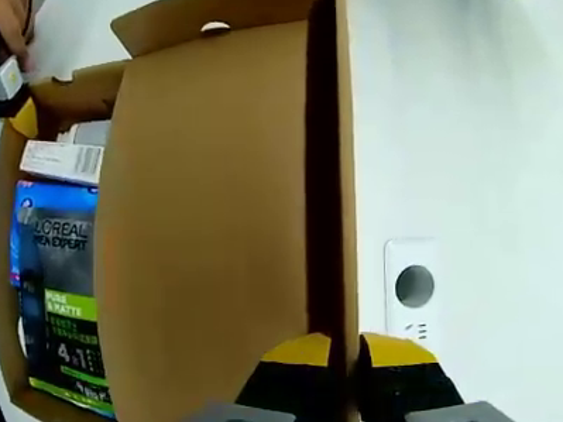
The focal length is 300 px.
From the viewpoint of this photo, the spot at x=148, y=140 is 16.5 centimetres away.
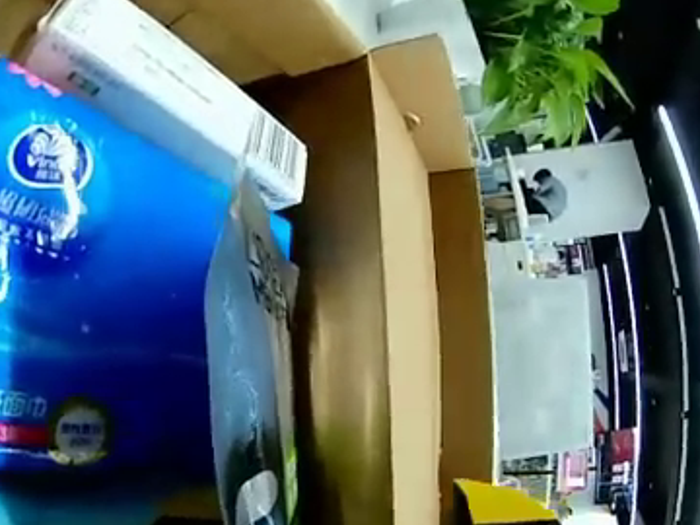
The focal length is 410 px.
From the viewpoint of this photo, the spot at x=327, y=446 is 15.0 centimetres away.
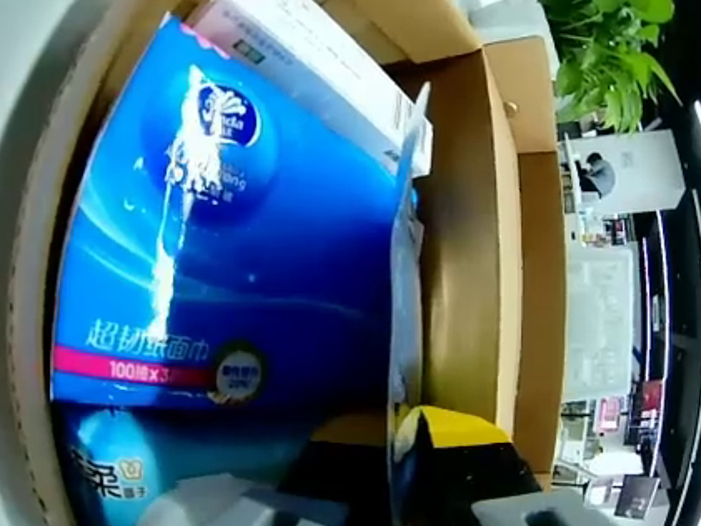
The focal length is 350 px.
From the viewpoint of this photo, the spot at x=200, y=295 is 7.7 centimetres away.
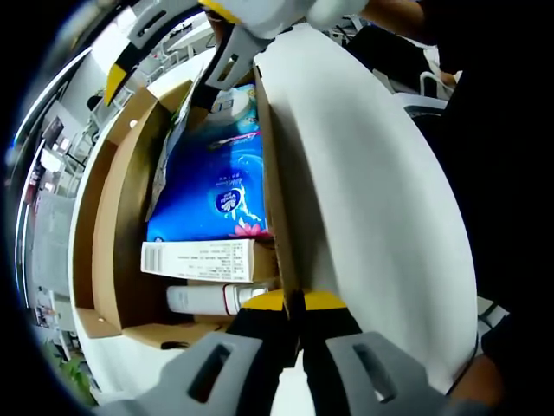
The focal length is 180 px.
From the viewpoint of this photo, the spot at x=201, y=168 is 14.9 centimetres away.
